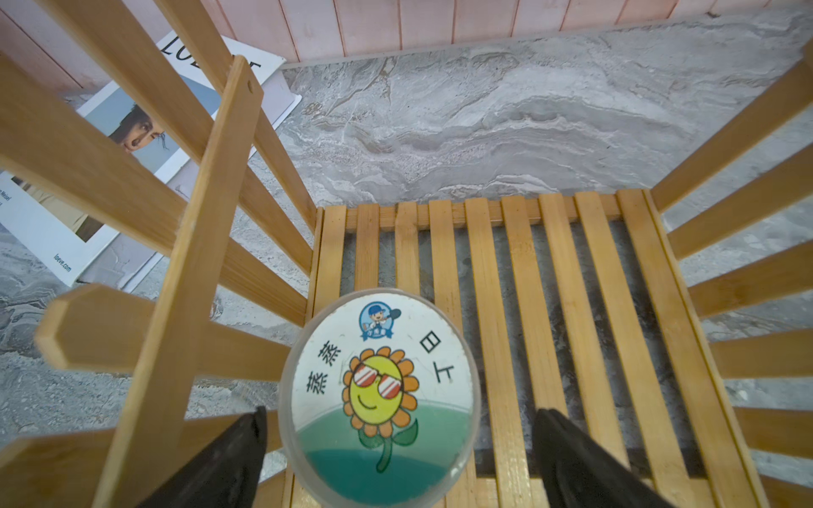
Distance of the yellow sunflower lid near (381, 395) from the gripper fingertips?
1: 0.038 metres 2: 0.020 metres
2
